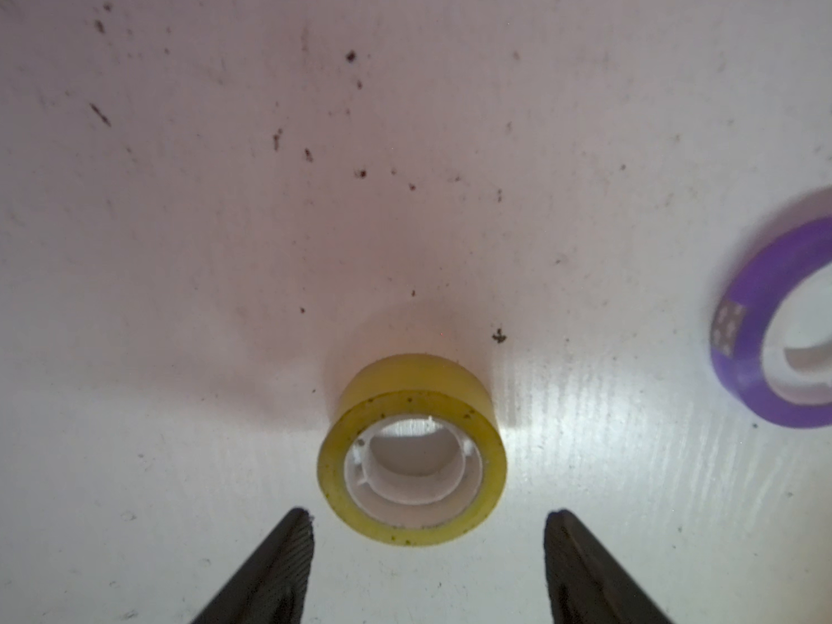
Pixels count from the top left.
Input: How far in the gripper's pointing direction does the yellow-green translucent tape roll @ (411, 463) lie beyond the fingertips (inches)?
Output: 1.0 in
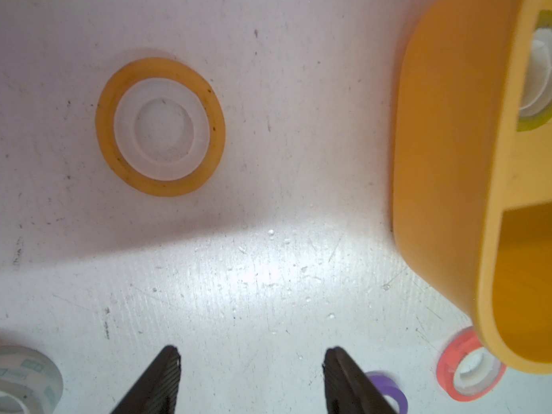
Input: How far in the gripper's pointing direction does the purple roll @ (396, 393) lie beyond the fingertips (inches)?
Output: 1.9 in
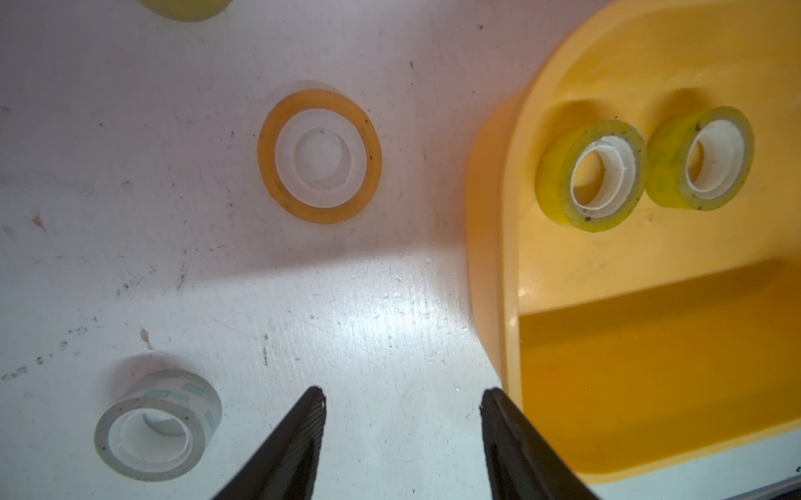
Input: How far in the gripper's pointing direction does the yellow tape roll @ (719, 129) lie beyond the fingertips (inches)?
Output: 3.5 in
